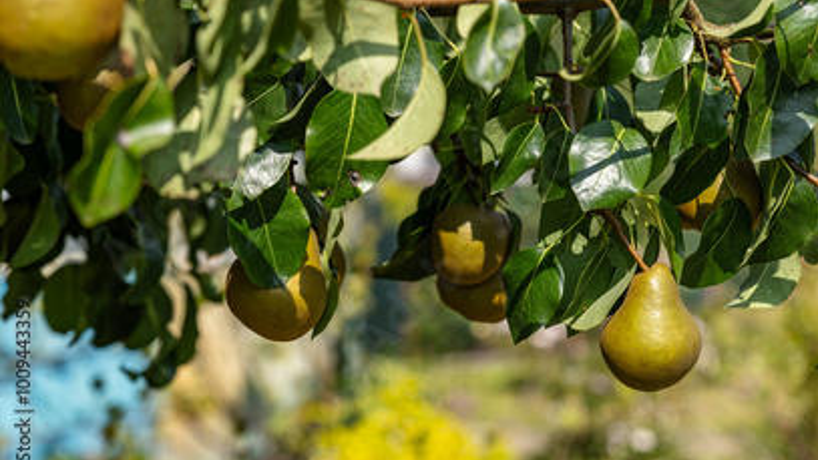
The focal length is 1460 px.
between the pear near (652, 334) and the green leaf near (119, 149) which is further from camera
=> My answer is the pear.
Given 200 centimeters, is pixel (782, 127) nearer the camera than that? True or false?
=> true
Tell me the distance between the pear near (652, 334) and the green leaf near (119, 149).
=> Straight line: 41.1 centimeters.
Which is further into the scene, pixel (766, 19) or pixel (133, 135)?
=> Pixel (766, 19) is farther.
